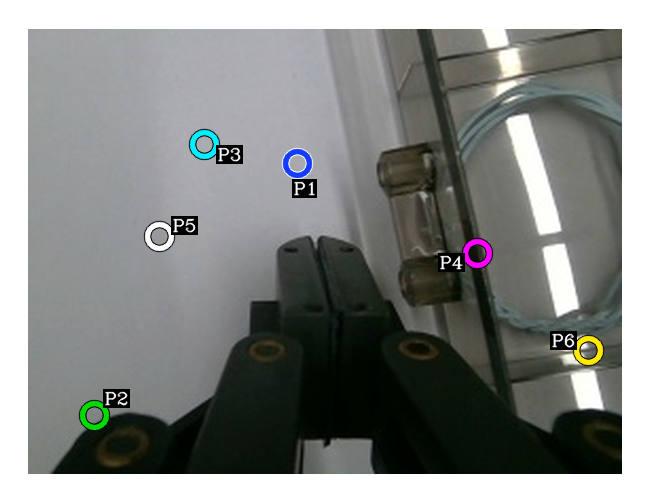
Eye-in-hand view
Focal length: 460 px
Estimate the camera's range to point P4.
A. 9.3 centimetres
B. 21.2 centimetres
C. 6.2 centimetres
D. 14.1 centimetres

A

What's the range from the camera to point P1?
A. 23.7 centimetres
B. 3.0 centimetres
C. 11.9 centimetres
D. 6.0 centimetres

C

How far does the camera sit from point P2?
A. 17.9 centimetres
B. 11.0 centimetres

B

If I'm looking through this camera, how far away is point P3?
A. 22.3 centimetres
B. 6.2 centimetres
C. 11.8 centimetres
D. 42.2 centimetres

C

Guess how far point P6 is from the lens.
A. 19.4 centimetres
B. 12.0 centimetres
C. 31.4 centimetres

B

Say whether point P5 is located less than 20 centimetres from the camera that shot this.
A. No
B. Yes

B

